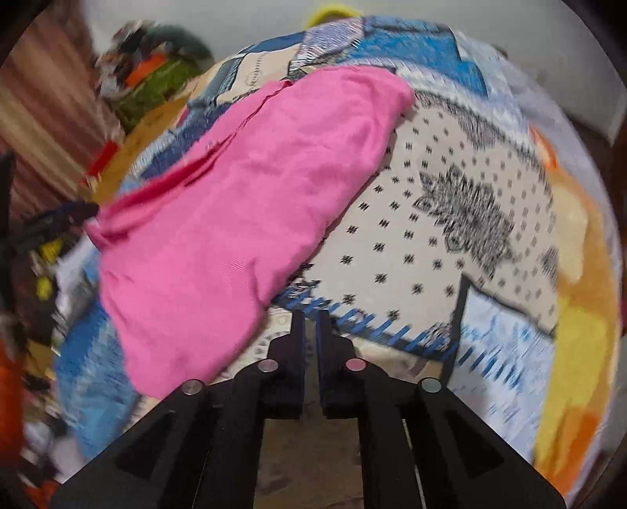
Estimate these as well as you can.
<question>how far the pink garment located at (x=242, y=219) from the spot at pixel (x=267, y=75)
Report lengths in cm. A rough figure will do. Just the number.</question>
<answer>51</answer>
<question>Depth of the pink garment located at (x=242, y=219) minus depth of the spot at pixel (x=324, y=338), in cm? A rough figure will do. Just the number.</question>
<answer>6</answer>
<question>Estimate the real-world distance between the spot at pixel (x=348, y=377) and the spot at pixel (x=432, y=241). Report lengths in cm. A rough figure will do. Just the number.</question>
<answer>11</answer>
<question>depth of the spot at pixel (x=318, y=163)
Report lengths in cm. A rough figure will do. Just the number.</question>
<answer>17</answer>
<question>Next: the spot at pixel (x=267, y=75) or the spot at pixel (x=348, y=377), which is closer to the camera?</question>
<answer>spot at pixel (x=348, y=377)</answer>
